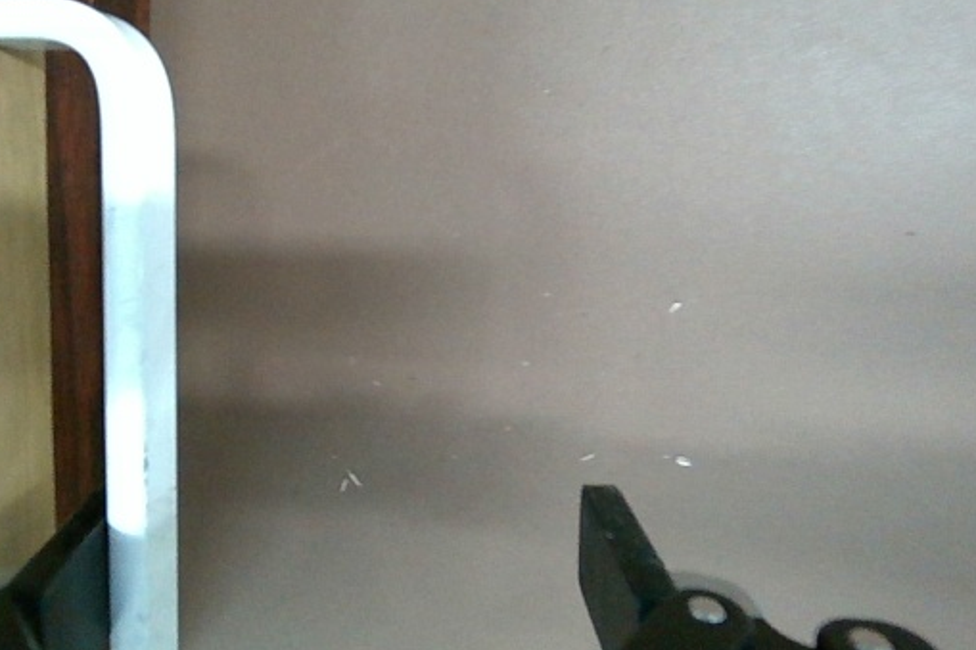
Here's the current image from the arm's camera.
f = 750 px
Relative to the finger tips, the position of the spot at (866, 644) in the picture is lower.
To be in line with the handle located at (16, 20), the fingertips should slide 2.2 in to the left.
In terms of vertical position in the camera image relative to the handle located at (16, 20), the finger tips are further down.
